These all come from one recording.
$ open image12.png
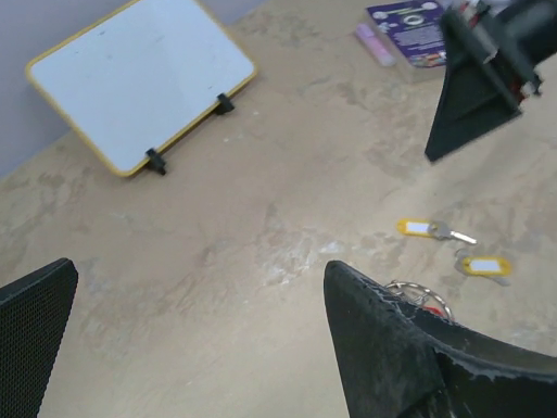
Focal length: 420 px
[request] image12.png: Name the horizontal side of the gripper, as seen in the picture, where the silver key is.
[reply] Right.
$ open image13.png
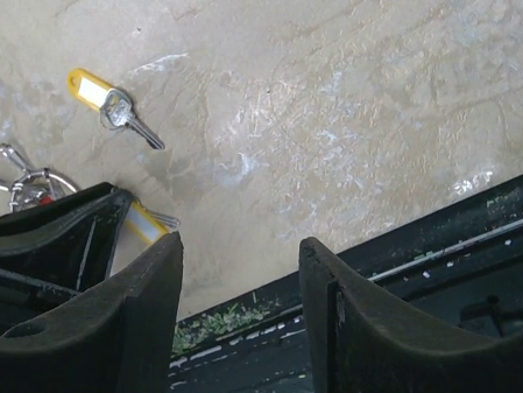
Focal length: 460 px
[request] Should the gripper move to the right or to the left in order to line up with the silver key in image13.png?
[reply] Left.
